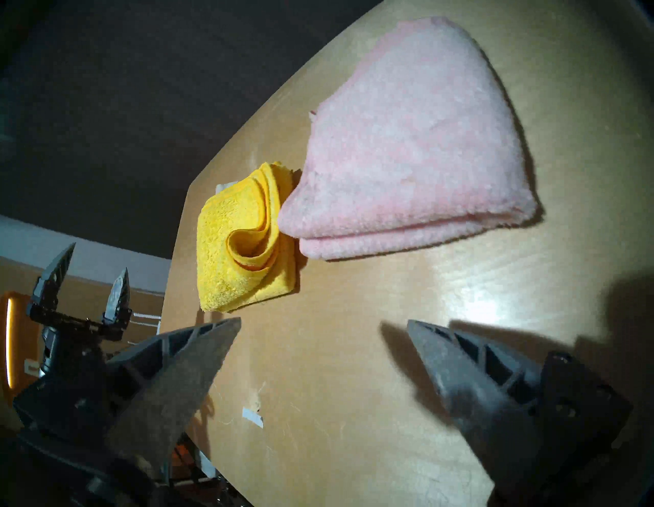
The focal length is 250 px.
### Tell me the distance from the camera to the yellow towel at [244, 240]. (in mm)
240 mm.

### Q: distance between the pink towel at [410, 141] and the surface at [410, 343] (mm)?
127 mm.

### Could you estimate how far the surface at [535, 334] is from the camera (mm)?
106 mm.

